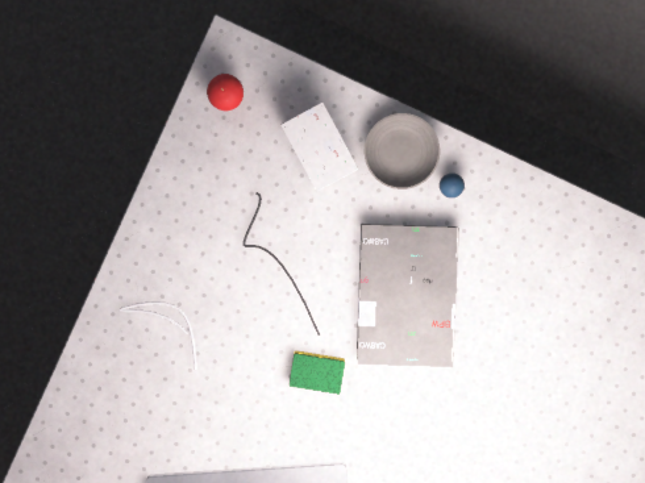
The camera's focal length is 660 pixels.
What depth would a depth sensor at the camera report for the sponge located at (x=317, y=373)?
[A] 4.414 m
[B] 1.148 m
[C] 0.586 m
[D] 2.251 m
Answer: B
What depth would a depth sensor at the camera report for the bowl located at (x=402, y=150)?
[A] 5.011 m
[B] 1.139 m
[C] 1.866 m
[D] 3.058 m
Answer: B
What depth would a depth sensor at the camera report for point (x=535, y=148)?
[A] 1.852 m
[B] 0.972 m
[C] 3.529 m
Answer: A
